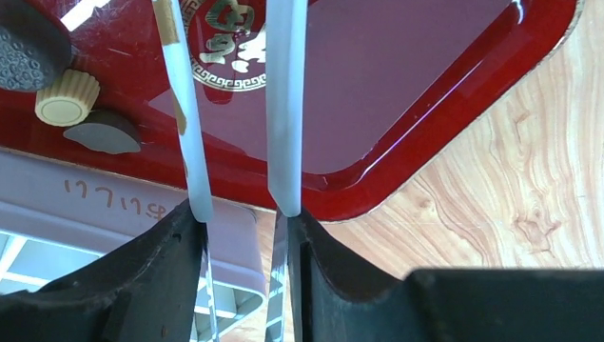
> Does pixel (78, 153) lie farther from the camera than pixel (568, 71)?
Nope
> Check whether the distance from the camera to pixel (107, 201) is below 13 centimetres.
Nope
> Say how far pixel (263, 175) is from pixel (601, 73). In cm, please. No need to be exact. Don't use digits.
Nineteen centimetres
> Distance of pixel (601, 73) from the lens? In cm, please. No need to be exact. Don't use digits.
Twenty-three centimetres
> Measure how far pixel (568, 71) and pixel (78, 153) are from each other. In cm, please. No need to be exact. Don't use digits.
Twenty-five centimetres
